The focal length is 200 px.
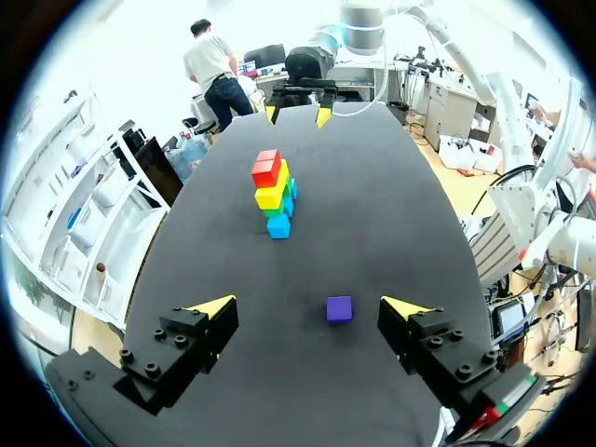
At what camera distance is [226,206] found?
0.411m

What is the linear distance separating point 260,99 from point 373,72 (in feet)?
5.230

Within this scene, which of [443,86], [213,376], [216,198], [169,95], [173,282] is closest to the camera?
[213,376]

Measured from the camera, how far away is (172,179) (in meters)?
1.604

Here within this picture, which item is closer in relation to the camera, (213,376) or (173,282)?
(213,376)

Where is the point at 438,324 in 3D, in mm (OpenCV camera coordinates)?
(54, 40, 61)

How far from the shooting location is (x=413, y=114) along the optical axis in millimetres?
2201

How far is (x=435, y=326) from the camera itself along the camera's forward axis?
0.060 meters

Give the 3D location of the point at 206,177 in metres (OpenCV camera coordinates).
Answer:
(-0.292, -0.146, 0.501)

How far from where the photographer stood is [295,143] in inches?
20.91

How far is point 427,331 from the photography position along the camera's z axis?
60 millimetres

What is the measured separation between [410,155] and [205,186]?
55.6 cm

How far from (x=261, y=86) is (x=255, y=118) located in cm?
209.7

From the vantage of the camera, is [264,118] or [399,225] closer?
[399,225]

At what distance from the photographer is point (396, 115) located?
2.014 m

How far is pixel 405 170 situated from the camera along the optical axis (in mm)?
407

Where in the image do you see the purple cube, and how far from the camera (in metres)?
(340, 310), 0.225 metres

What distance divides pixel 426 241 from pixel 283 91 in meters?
0.400
